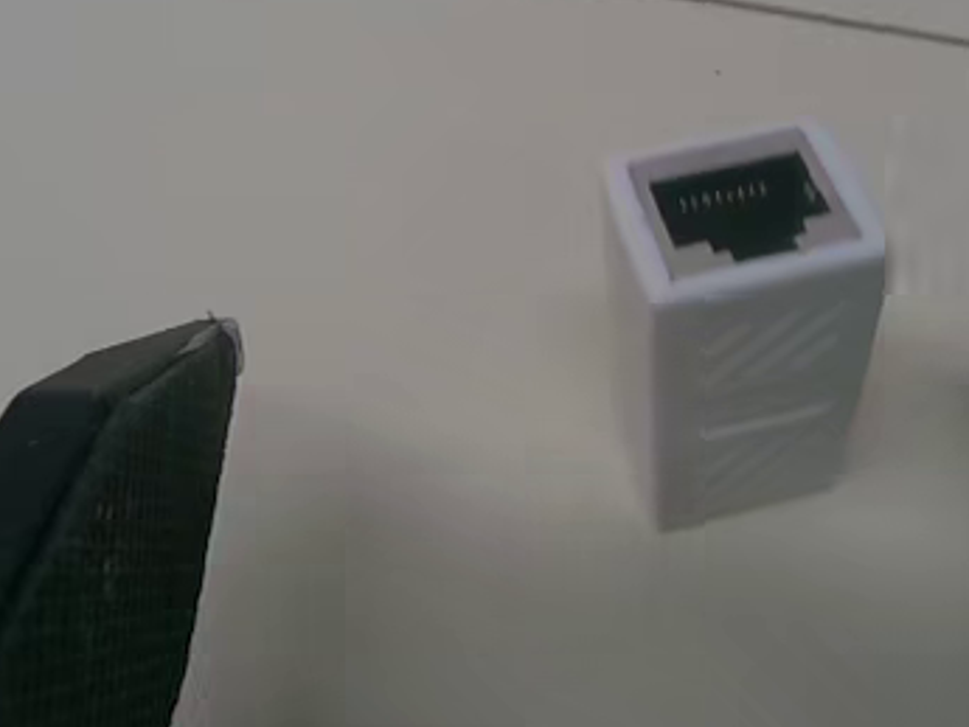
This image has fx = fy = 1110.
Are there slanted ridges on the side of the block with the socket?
Yes, slanted ridges are visible on the side facing the camera.
Would the white coupler at [748, 318] make it through a 2 inches-wide passage? Write 1 for yes and 0 for no.
1
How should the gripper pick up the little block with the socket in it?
Squeeze it gently by two opposite sides and keep the fingertips out of the opening.
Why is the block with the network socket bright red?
It isn't red; it's white.
